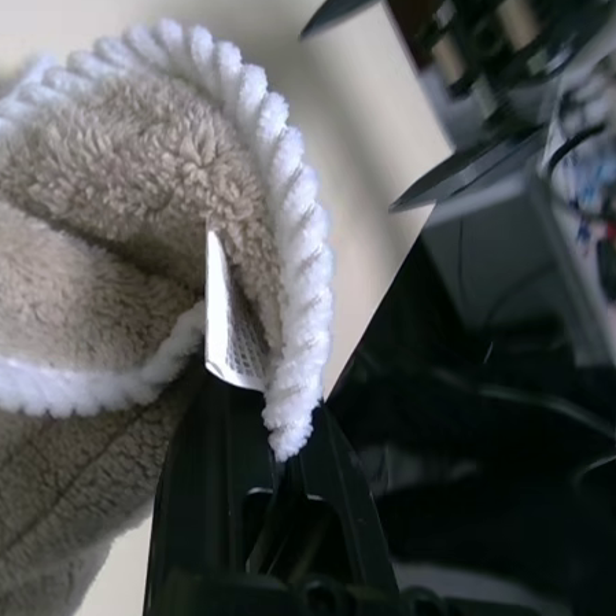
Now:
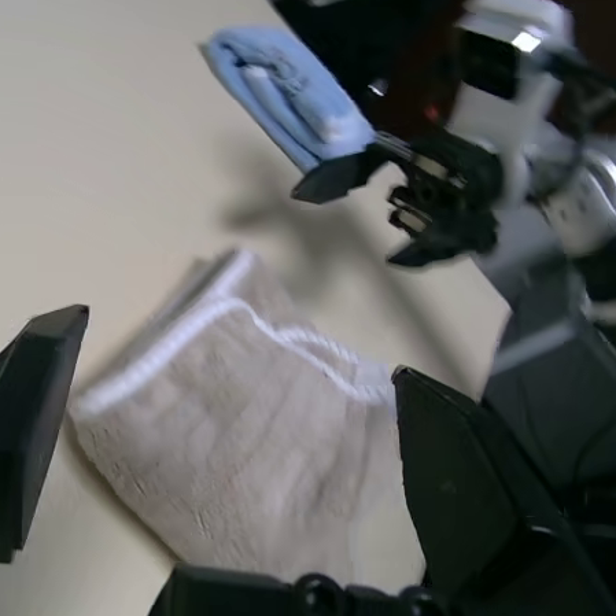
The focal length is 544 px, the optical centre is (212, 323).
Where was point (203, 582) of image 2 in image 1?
on the gripper
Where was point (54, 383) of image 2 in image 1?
on the gripper
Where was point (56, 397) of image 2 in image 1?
on the gripper
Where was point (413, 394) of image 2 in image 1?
on the gripper
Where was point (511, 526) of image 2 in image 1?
on the gripper
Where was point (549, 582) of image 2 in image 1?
on the gripper
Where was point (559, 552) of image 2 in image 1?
on the gripper
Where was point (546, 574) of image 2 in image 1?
on the gripper
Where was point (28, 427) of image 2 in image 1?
on the gripper
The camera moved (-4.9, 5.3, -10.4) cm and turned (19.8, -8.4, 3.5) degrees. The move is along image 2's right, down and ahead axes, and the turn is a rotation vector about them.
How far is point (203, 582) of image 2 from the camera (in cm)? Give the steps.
Same point in image 1: it moves with the camera, so can't triangulate
Depth by eye: about 6.0 cm
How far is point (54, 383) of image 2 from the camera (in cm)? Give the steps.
Same point in image 1: it moves with the camera, so can't triangulate
Depth by eye: about 9.2 cm
